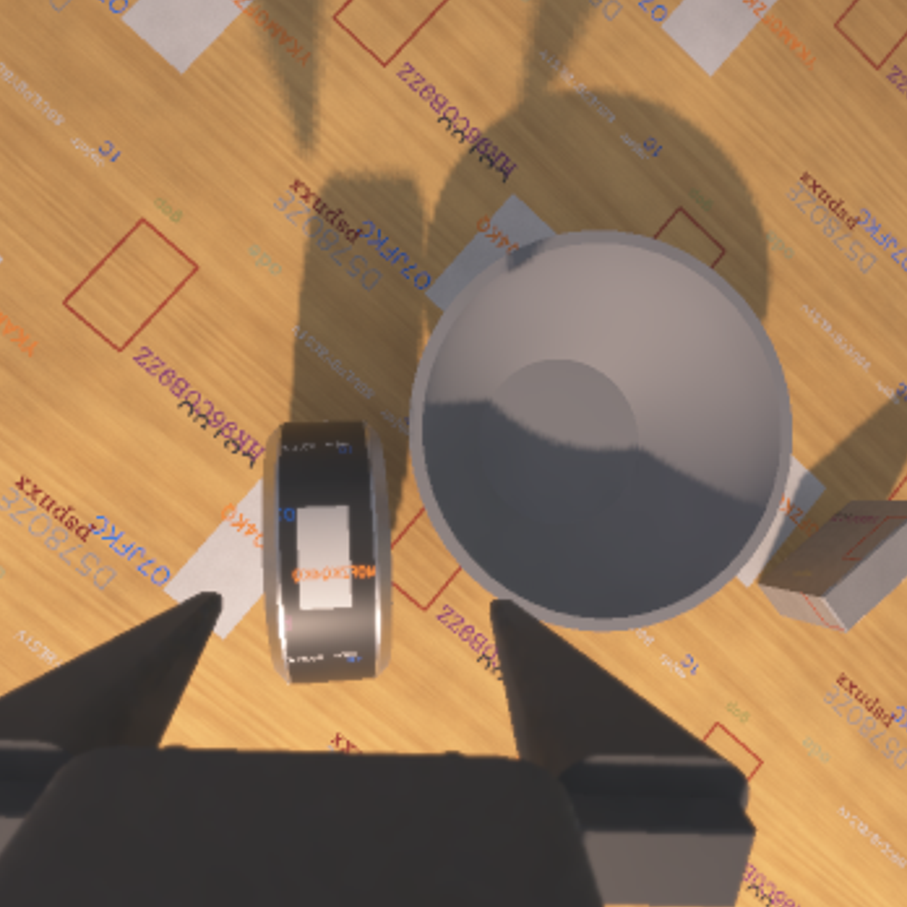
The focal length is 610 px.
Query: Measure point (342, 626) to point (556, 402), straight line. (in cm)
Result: 14
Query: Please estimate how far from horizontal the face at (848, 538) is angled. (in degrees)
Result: 90
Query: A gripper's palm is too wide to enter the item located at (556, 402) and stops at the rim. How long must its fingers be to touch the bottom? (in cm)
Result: 4
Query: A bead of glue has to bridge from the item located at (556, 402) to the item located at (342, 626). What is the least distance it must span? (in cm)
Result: 1
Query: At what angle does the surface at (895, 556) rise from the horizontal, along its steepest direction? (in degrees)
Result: 1
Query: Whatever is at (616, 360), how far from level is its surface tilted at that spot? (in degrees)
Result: 42
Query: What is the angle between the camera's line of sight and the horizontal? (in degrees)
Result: 78
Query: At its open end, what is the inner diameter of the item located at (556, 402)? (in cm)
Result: 13
